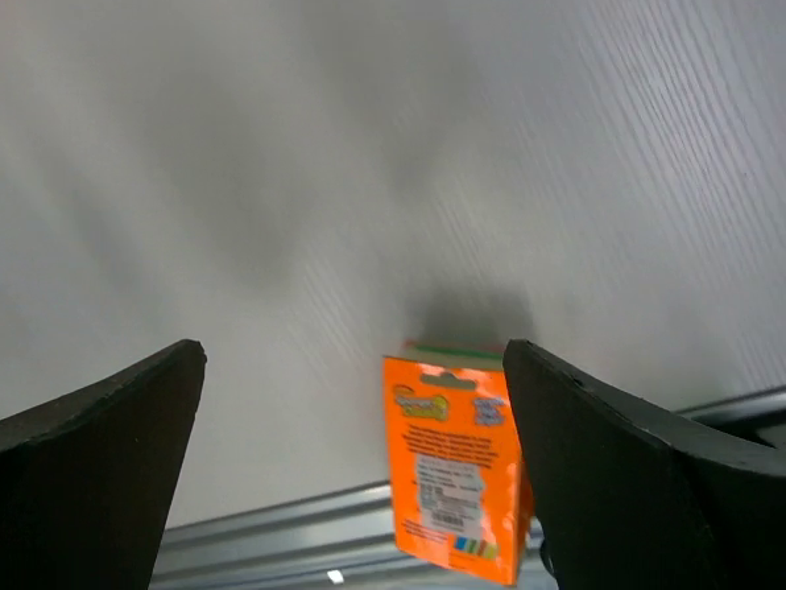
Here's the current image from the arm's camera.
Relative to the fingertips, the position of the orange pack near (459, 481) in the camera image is lower.
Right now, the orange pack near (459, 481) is 15.1 cm from the gripper tips.
